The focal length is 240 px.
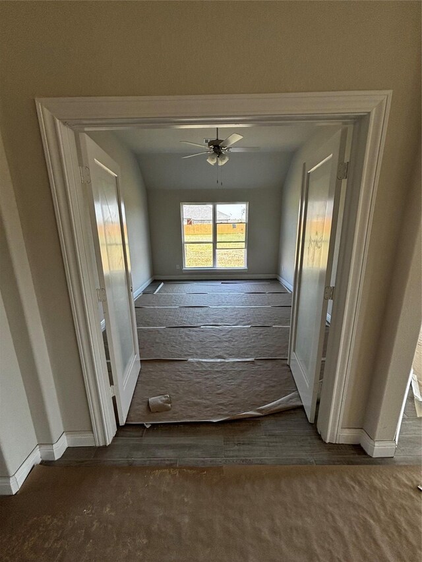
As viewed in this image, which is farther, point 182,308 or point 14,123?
point 182,308

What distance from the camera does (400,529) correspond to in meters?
1.16

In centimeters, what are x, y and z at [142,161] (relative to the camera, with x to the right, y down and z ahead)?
(-155, -271, 538)

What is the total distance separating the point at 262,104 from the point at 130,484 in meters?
2.16

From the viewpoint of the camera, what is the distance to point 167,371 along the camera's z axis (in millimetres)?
2428

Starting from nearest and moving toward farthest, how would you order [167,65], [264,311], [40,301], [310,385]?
[167,65], [40,301], [310,385], [264,311]

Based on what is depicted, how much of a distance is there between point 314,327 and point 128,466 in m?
1.51

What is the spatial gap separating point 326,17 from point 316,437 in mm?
2363

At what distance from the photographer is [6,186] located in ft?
3.94

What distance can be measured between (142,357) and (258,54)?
2.67 meters

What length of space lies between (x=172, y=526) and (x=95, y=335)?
1065 mm

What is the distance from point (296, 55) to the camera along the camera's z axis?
42.8 inches

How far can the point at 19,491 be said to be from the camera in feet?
4.36

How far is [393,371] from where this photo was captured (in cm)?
138

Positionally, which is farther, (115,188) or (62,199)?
(115,188)

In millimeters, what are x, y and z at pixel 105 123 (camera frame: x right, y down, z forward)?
(-534, -795, 1192)

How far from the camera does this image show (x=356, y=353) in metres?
1.46

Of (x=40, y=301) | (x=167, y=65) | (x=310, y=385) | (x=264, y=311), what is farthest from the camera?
(x=264, y=311)

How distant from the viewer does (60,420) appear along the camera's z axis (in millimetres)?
1559

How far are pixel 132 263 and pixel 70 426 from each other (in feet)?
11.8

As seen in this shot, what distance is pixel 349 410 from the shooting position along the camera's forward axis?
156cm

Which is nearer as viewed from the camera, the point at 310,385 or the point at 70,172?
the point at 70,172

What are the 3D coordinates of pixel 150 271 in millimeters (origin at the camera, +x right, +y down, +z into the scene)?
(-1626, -249, 6371)
